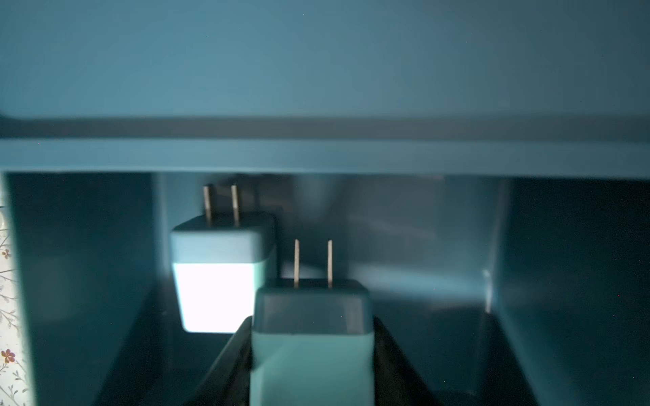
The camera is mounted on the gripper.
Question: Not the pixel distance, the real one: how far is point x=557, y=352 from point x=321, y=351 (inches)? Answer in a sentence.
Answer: Taking depth into account, point x=557, y=352 and point x=321, y=351 are 3.9 in apart.

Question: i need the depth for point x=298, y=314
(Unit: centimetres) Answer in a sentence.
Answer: The range from the camera to point x=298, y=314 is 7.0 cm.

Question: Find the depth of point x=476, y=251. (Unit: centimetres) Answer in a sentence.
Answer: Seen from the camera, point x=476, y=251 lies at a depth of 12.1 cm.

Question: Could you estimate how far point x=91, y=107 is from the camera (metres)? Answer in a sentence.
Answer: The depth of point x=91, y=107 is 0.048 m.

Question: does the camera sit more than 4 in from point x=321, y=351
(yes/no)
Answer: No

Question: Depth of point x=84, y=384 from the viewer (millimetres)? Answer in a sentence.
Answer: The camera sees point x=84, y=384 at a depth of 87 mm.

